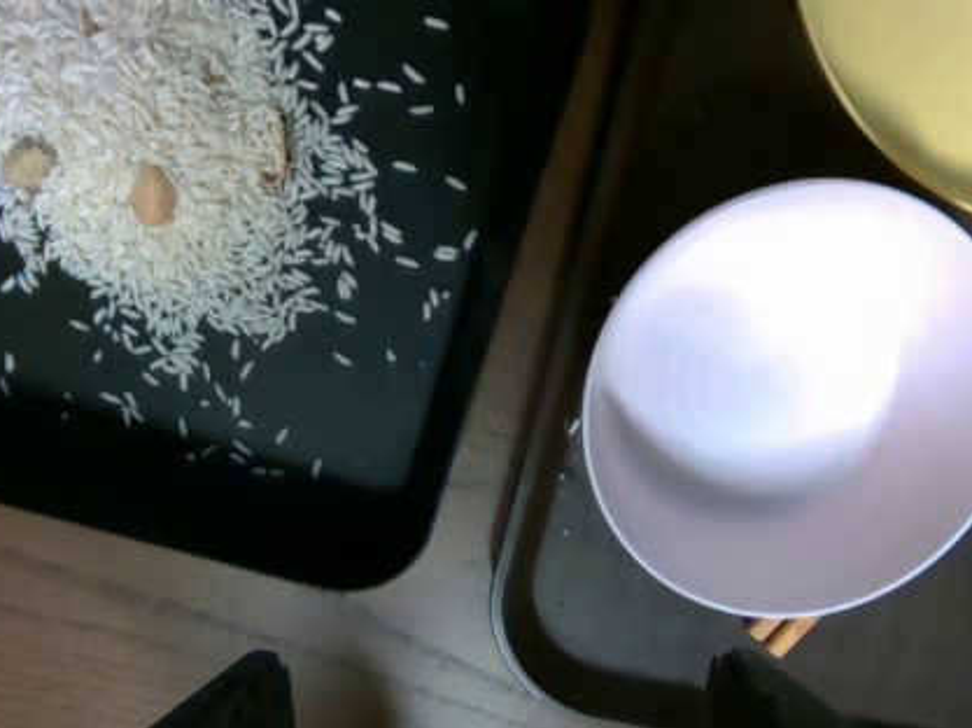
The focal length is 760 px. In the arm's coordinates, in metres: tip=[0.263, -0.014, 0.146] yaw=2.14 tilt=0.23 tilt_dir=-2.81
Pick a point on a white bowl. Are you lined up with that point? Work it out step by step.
White bowl: at (803, 395)
Spot straight below the gripper: (466, 421)
Offset right in the image ~ 0.109 m
Offset up in the image ~ 0.009 m
Image right, in the arm's axes = (cos(yaw), sin(yaw)) = (cos(2.14), sin(2.14)) = (-0.539, 0.842)
Image up, in the arm's axes = (-sin(yaw), cos(yaw)) = (-0.842, -0.539)
Move = offset right * image right + offset up * image up = 0.109 * (-0.539, 0.842) + 0.009 * (-0.842, -0.539) = (-0.066, 0.087) m
Target = tip + move = (0.263, -0.014) + (-0.066, 0.087) = (0.197, 0.073) m
Distance to move = sqrt((-0.066)**2 + 0.087**2) = 0.109 m
Lined up (within 0.02 m)? 0.109 >= 0.02, so no
